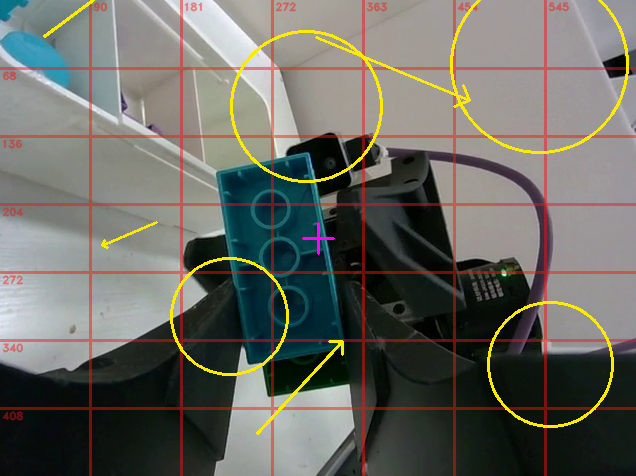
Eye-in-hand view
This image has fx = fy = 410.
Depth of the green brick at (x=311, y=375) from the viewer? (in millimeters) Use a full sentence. The camera sees the green brick at (x=311, y=375) at a depth of 143 mm.
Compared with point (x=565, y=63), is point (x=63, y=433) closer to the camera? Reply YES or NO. YES
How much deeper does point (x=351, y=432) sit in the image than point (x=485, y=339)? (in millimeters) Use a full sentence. From the viewpoint, point (x=351, y=432) is farther than point (x=485, y=339) by approximately 339 mm.
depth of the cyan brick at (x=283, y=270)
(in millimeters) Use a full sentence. The cyan brick at (x=283, y=270) appears at a camera distance of 138 mm.
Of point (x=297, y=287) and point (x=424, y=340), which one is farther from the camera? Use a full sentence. Seen from the camera, of point (x=424, y=340) and point (x=297, y=287) the further one is point (x=297, y=287).
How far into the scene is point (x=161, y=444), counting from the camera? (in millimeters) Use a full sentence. The distance between the lens and point (x=161, y=444) is 72 mm.
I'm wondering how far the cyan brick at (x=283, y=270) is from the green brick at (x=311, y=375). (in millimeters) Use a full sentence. The Euclidean distance from the green brick at (x=311, y=375) to the cyan brick at (x=283, y=270) measures 39 mm.
